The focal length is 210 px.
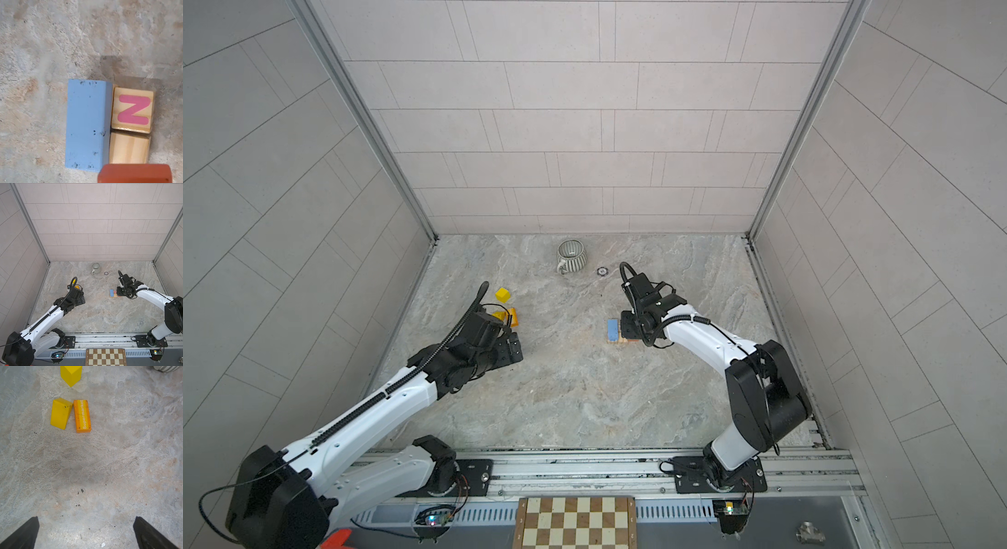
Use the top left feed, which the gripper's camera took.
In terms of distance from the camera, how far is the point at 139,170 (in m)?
0.080

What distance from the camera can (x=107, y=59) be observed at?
179mm

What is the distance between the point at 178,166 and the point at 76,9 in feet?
0.479

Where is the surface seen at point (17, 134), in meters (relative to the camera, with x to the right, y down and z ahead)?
(-0.064, 0.038, 0.211)

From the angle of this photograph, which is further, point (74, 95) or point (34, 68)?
point (34, 68)

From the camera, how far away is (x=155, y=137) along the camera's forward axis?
161 millimetres

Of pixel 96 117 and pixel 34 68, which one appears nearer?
pixel 96 117

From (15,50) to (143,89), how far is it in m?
0.120

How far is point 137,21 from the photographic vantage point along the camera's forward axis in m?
0.169

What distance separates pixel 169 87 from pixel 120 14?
0.222 ft

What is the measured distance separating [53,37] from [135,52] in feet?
0.239

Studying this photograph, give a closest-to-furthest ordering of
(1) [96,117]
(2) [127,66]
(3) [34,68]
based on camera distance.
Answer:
(1) [96,117] < (2) [127,66] < (3) [34,68]

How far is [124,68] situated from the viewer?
0.173 metres

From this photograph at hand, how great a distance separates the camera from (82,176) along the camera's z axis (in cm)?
18.6

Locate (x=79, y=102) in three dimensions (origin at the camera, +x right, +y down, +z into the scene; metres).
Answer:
(-0.007, 0.008, 0.156)

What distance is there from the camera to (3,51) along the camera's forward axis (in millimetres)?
217

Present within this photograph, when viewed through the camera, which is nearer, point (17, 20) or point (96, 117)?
point (96, 117)

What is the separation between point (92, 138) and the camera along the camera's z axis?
0.151 m

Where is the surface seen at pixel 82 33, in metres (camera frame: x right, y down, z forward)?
(-0.005, -0.044, 0.187)

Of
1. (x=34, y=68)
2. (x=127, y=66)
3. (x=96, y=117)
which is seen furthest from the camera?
(x=34, y=68)

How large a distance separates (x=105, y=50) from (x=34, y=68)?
0.217ft

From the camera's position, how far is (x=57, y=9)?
19.6 cm
